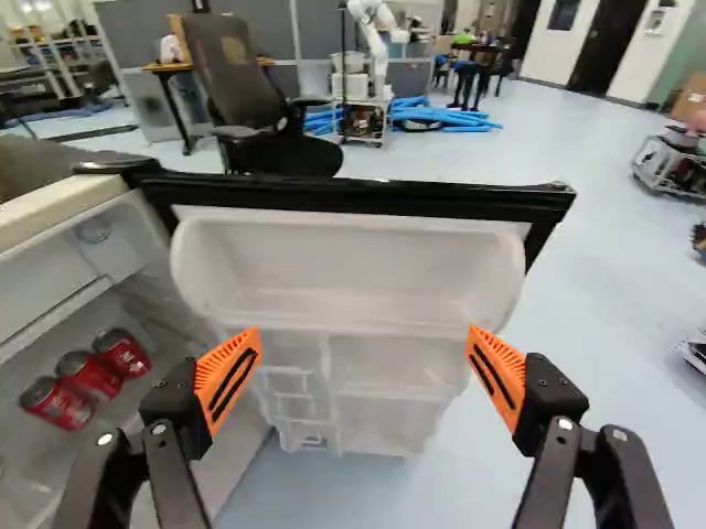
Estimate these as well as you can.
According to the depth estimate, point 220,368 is 0.13 m from the camera.
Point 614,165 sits 2.50 m from the camera.
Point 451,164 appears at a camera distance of 2.45 m.
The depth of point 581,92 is 5.24 m.
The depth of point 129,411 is 0.48 m.
